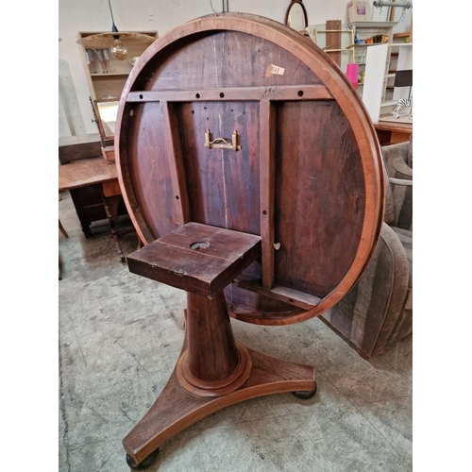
**The wooden table in background at [92, 177] or the central wooden block at [196, 258]: which one is nearer the camera? Reply in plain English.**
For the wooden table in background at [92, 177] versus the central wooden block at [196, 258], closer to the camera is the central wooden block.

**From the camera, how far is the wooden pedestal column at [206, 336]? Reply in plain English.**
Relative to the camera, the wooden pedestal column at [206, 336] sits at a depth of 1.49 metres.

**Estimate the distance from the camera to the upholstered armchair at [385, 268]. Reply in plain English.**
The estimated depth of the upholstered armchair at [385, 268] from the camera is 1.63 metres.

**How far into the scene is the spot at pixel [295, 231], counting from the camera? Reply in plain English.**
Seen from the camera, the spot at pixel [295, 231] lies at a depth of 1.27 metres.

**What is the depth value of the spot at pixel [284, 38]? Reply in plain English.**
From the viewpoint of this photo, the spot at pixel [284, 38] is 1.04 metres away.

**What depth would a depth sensor at the camera report for the spot at pixel [402, 286]? Reply in plain English.**
From the lens, the spot at pixel [402, 286] is about 1.64 metres away.

